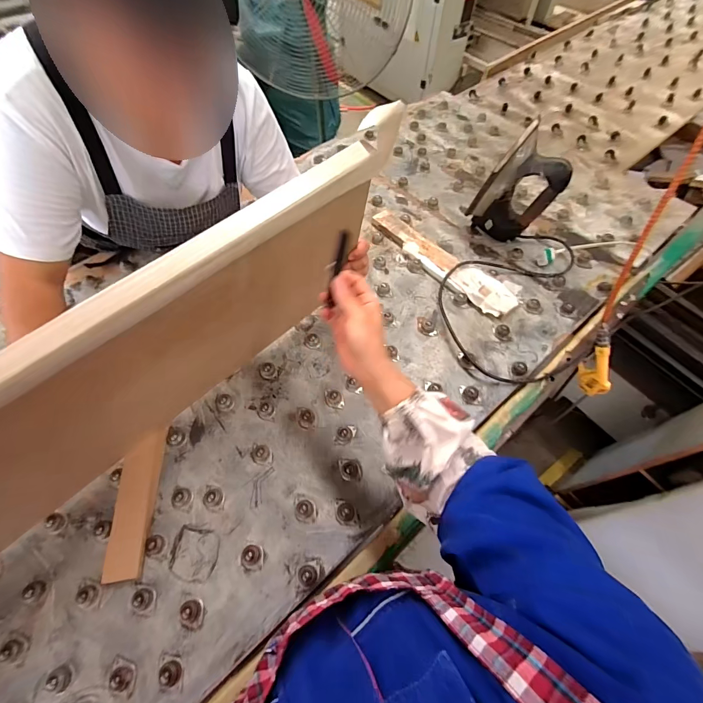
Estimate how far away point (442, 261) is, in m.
0.798
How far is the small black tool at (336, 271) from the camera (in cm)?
40.8
